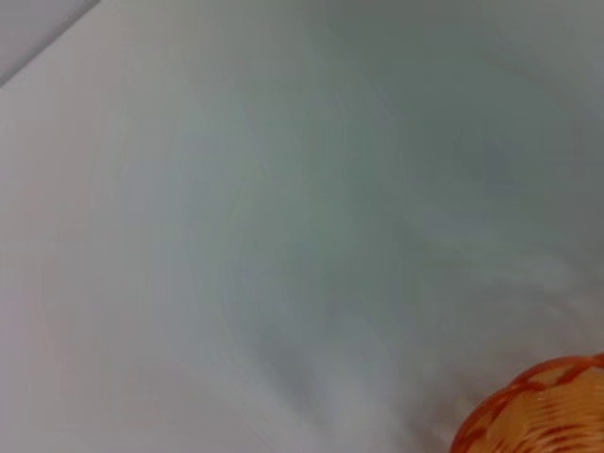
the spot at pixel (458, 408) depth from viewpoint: 22.4 cm.
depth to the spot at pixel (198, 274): 24.5 cm.
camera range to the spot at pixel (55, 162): 26.3 cm.
